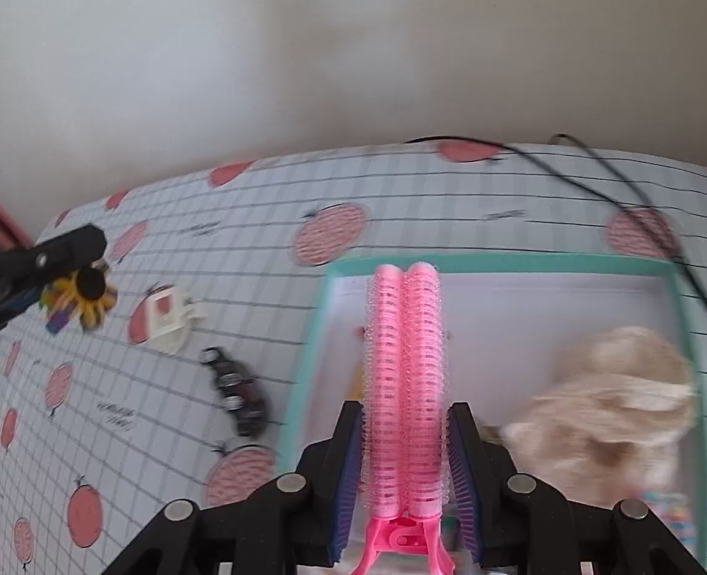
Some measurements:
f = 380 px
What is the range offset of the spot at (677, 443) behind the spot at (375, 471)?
around 3.5 centimeters
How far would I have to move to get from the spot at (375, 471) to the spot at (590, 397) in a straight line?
around 11.1 centimeters
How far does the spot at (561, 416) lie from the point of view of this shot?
around 14.8 centimeters
